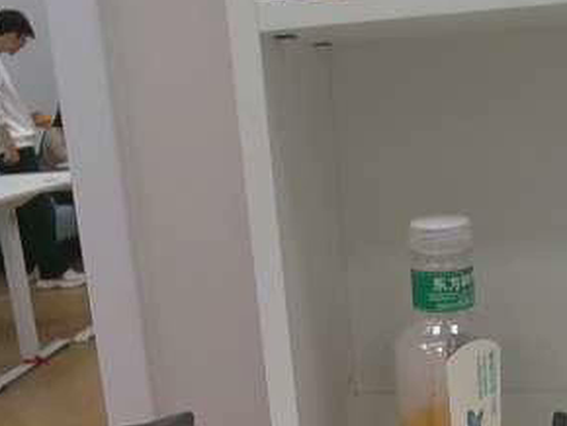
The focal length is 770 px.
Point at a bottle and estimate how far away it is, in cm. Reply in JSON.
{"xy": [448, 360], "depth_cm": 48.2}
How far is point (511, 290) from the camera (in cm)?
69.6
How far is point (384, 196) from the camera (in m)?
0.697
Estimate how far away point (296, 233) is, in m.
0.515
